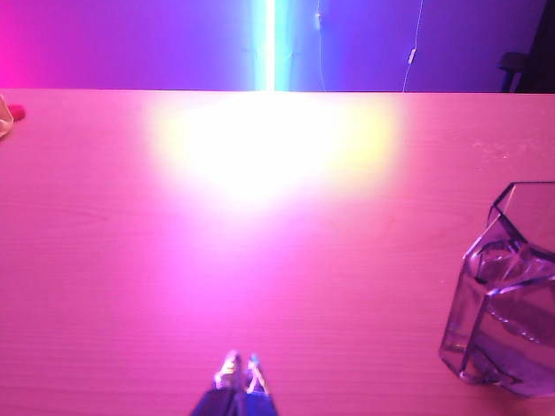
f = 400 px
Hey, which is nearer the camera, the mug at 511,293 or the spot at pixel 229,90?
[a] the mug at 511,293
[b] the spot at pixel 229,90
a
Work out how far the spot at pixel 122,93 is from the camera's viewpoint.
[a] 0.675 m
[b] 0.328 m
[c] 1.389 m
a
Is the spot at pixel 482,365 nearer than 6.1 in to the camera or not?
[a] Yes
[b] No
b
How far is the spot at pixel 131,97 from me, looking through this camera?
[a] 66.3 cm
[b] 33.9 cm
a
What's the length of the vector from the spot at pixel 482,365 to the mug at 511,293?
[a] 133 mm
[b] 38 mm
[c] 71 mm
c
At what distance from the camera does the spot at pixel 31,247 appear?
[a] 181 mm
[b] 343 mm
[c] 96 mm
b
